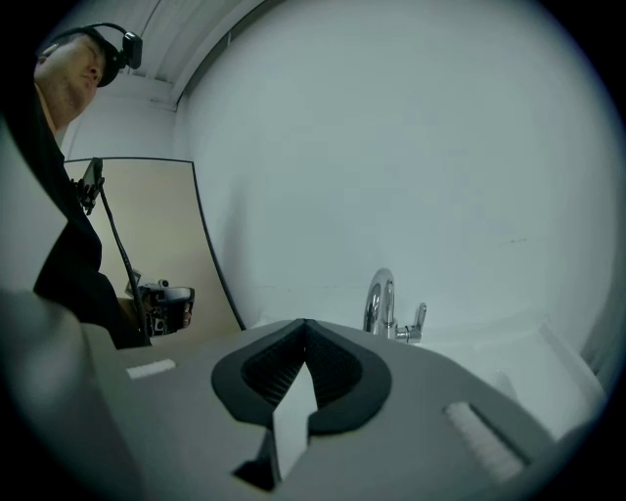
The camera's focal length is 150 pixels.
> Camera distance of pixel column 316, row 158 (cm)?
Around 38.4 centimeters.
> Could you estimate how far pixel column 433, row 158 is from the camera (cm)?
It's roughly 24.3 centimeters from the lens.
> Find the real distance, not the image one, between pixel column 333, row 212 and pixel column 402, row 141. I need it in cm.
About 25.0 centimeters apart.
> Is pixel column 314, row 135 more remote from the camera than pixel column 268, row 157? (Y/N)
N.
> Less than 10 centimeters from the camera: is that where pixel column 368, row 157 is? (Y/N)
N.
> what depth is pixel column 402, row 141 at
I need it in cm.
Close to 26.9 centimeters.
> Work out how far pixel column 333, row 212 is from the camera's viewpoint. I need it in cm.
I'd say 39.3 centimeters.
